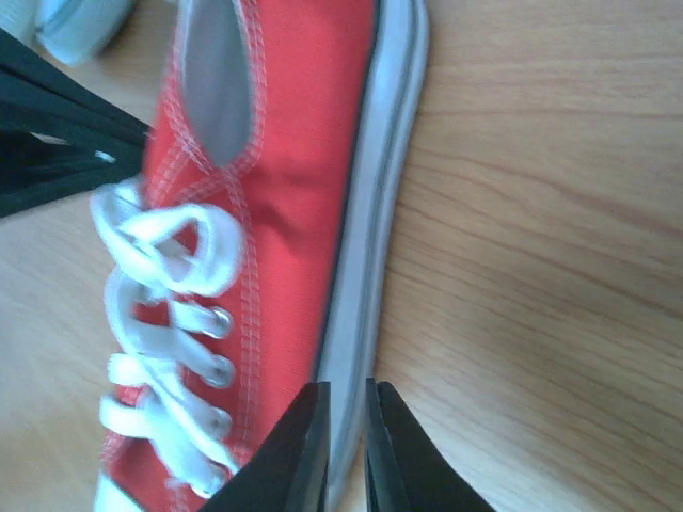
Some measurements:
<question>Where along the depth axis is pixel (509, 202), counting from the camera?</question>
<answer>It's about 12 cm away.</answer>
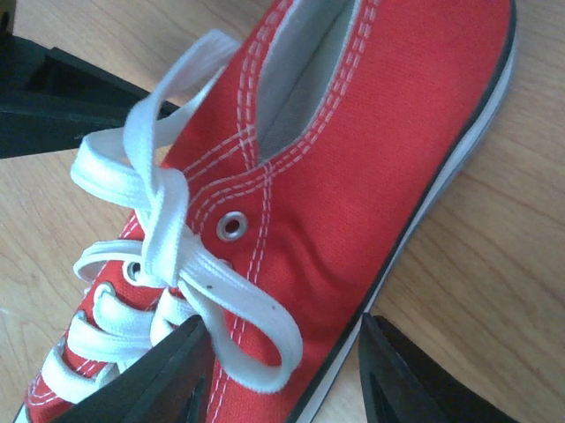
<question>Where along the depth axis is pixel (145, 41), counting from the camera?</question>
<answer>It's about 19 cm away.</answer>
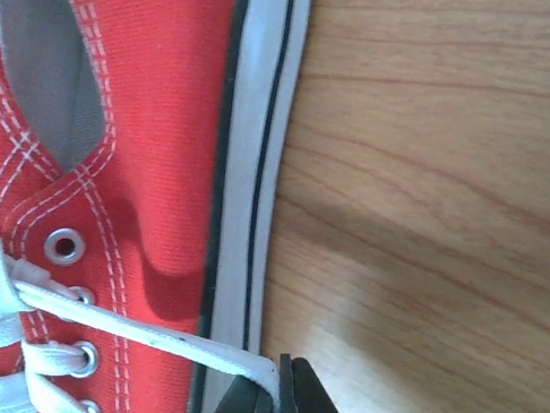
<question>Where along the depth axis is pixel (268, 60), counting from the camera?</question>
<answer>It's about 10 cm away.</answer>
